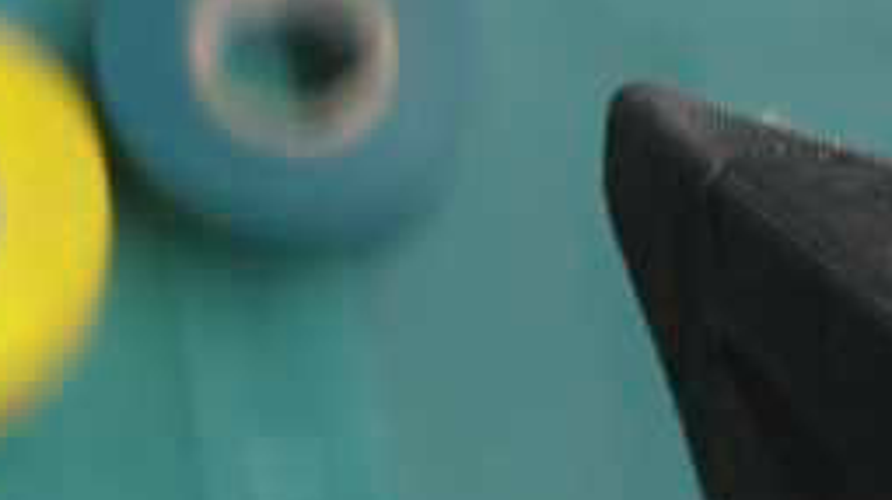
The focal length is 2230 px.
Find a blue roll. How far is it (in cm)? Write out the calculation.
Location: (327, 159)
Opposite edges: (96, 69), (470, 69)
Size in pixels = 470 - 96 = 374 px
Physical size ≈ 6.8 cm
Depth = focal length * physical size / size in pixels = 2230 * 6.8 / 374 = 40.5 cm
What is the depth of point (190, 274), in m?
0.404
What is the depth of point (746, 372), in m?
0.134
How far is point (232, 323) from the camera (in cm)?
40.1
